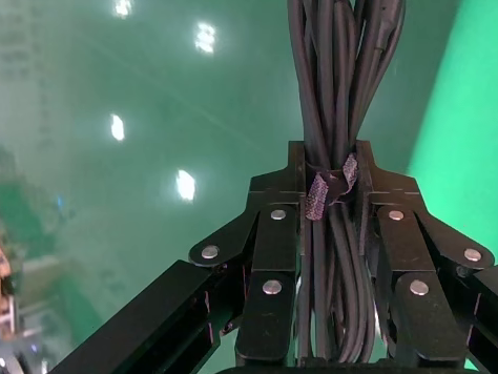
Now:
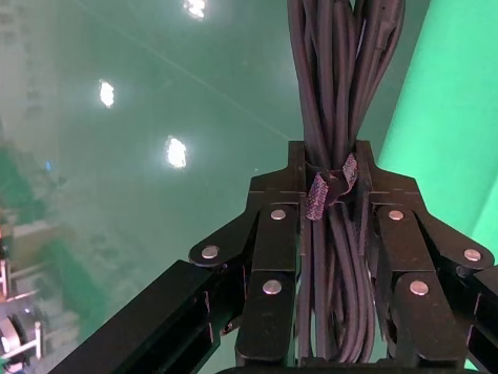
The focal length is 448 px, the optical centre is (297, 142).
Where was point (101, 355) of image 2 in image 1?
on the gripper
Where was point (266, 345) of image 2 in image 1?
on the gripper
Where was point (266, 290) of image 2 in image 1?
on the gripper
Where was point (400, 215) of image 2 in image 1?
on the gripper
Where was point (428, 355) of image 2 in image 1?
on the gripper
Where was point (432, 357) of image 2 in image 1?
on the gripper
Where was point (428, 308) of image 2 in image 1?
on the gripper
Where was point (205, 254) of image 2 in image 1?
on the gripper
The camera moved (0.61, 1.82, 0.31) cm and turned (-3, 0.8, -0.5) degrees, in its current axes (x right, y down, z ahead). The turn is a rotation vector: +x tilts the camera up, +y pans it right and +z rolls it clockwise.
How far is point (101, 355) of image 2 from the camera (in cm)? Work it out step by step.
Match in image 1: it moves with the camera, so can't triangulate
Depth ≈ 8.0 cm
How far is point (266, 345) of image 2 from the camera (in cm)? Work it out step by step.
Match in image 1: it moves with the camera, so can't triangulate
Depth ≈ 8.0 cm
